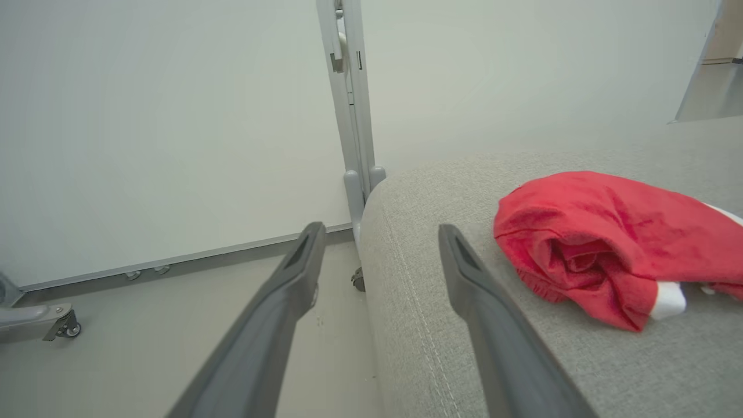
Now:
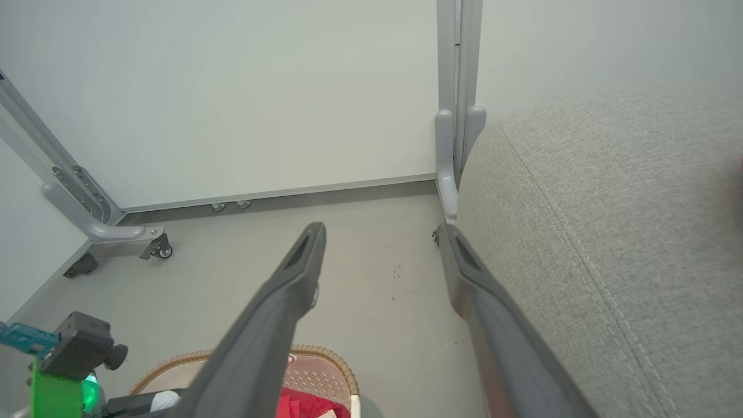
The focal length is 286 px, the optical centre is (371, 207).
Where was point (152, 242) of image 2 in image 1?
[58, 321]
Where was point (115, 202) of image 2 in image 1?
[12, 280]
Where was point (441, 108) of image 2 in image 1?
[347, 169]
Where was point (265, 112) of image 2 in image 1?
[183, 180]
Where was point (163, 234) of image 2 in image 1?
[71, 311]
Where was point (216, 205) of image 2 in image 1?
[130, 274]
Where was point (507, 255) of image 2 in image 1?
[379, 296]
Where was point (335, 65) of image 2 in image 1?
[249, 138]
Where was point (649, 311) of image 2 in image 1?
[443, 325]
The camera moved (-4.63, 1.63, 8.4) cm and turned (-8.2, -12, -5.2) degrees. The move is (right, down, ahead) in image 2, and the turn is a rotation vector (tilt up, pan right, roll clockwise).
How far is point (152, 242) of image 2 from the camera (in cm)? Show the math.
Same point in image 1: (58, 321)
Lens distortion: too large to triangulate
Depth ≈ 72.7 cm
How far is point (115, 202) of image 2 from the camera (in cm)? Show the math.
Same point in image 1: (12, 280)
Lens distortion: too large to triangulate
Depth ≈ 82.1 cm
